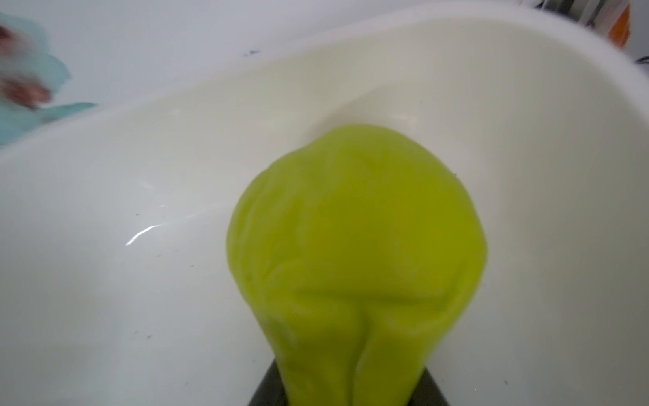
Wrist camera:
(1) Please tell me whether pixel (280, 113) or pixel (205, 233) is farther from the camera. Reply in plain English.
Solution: In this photo, of pixel (280, 113) and pixel (205, 233), the more distant one is pixel (205, 233).
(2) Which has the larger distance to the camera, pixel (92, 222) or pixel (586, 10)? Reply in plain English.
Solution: Of pixel (92, 222) and pixel (586, 10), the one with the larger depth is pixel (586, 10).
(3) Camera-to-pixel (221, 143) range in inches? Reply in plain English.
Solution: The distance between the camera and pixel (221, 143) comes out to 4.6 in.
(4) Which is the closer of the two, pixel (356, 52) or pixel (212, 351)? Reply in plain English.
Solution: When pixel (356, 52) and pixel (212, 351) are compared by distance to the camera, the closer is pixel (356, 52).
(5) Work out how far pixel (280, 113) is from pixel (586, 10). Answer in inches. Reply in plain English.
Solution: The actual distance between pixel (280, 113) and pixel (586, 10) is close to 9.2 in.
